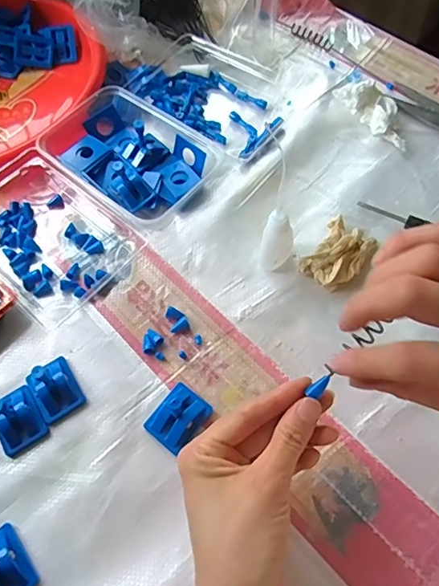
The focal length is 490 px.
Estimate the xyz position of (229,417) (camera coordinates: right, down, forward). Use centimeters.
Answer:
(0.5, 7.5, 30.9)

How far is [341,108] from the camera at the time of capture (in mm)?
519

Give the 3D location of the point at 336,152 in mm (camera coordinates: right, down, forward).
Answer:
(120, -144, 503)

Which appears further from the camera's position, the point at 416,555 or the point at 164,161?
the point at 164,161

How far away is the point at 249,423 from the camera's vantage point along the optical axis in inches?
12.02

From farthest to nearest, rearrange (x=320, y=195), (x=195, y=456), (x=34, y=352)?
1. (x=320, y=195)
2. (x=34, y=352)
3. (x=195, y=456)

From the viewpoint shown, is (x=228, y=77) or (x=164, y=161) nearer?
(x=164, y=161)

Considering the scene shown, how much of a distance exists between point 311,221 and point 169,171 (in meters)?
0.147

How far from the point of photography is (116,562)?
0.339m

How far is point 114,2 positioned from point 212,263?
1.100ft

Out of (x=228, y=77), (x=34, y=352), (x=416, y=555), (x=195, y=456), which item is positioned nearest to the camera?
(x=195, y=456)

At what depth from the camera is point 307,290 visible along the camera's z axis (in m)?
0.430

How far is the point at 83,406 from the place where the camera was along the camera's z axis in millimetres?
387

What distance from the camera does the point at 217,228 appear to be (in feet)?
1.512

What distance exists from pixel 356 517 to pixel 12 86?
1.824 feet

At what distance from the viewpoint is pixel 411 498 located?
13.87 inches

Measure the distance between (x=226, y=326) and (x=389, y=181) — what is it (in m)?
0.221

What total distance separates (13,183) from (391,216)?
373mm

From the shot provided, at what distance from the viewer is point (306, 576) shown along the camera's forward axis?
1.102 feet

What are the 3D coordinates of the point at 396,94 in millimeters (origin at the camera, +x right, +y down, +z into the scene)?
(192, -216, 533)

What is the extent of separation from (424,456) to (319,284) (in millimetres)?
149

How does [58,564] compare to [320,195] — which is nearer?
[58,564]

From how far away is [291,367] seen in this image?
0.400 m
